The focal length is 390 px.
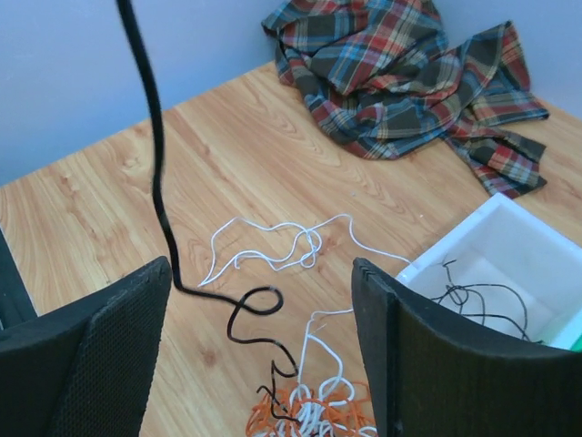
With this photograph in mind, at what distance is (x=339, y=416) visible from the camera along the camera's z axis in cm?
32.9

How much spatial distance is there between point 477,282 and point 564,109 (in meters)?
0.342

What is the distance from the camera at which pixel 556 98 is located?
570 mm

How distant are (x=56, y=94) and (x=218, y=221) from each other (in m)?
0.281

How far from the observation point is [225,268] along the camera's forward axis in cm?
41.6

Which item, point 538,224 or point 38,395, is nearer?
point 38,395

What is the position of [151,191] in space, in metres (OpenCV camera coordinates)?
(-0.173, -0.033, 0.477)

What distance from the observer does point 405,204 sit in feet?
1.537

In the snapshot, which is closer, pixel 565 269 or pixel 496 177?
pixel 565 269

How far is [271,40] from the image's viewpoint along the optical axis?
664 mm

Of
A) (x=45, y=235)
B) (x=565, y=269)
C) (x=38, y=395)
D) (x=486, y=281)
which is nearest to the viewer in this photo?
(x=38, y=395)

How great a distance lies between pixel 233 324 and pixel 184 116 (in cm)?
32.3

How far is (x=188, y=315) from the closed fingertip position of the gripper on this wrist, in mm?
263

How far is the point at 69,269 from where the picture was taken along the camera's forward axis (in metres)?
0.412

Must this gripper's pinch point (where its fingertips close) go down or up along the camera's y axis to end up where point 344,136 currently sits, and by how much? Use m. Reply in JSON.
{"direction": "up", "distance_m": 0.125}

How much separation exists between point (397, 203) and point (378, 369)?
0.382 meters

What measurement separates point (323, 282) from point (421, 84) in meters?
0.310

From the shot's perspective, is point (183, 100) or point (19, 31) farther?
point (183, 100)

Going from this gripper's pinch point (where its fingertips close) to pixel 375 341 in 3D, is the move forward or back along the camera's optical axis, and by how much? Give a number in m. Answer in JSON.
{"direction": "back", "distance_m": 0.039}

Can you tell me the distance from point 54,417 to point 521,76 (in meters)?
0.686

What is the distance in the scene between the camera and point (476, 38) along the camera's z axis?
1.953 feet

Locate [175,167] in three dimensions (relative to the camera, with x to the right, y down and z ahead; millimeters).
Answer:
(-151, -67, 502)

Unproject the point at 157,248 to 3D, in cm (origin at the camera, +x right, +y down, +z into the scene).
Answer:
(-14.8, 3.3, 42.9)

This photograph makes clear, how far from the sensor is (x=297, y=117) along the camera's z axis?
55.9 centimetres

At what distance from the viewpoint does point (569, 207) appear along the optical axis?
1.535ft

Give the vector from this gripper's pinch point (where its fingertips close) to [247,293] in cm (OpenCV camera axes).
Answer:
(-3.3, 5.8, 24.8)

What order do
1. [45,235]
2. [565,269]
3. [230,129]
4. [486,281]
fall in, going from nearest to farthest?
[565,269], [486,281], [45,235], [230,129]
